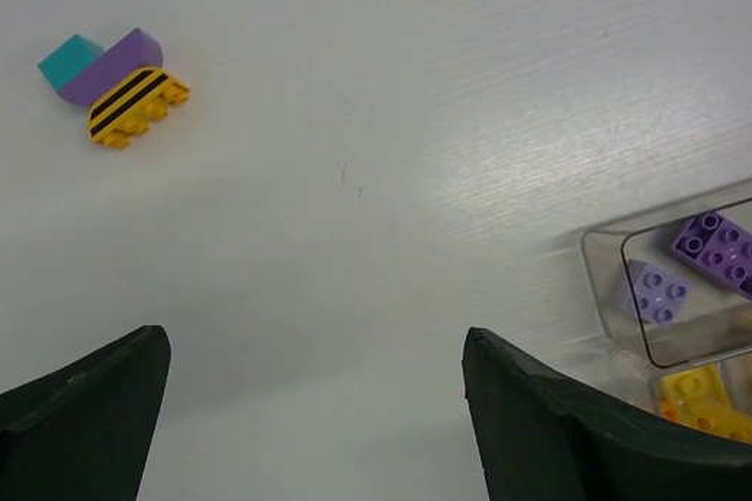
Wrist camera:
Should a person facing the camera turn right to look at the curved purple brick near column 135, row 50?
yes
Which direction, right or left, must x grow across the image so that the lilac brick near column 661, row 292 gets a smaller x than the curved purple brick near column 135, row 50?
left
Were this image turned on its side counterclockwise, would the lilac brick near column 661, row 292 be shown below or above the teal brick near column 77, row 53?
above
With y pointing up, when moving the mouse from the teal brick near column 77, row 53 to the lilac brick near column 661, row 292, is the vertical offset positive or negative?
negative
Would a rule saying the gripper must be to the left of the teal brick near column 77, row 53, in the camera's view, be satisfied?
no
